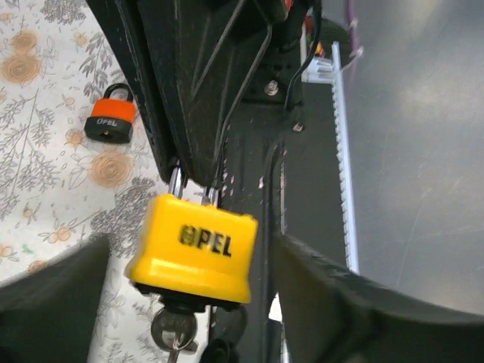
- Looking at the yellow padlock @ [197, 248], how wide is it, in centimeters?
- ~4.3 cm.
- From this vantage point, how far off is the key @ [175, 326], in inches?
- ~5.2 in.
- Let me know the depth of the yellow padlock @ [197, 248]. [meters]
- ~0.129 m.
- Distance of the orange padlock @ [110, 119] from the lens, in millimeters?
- ~344 mm.
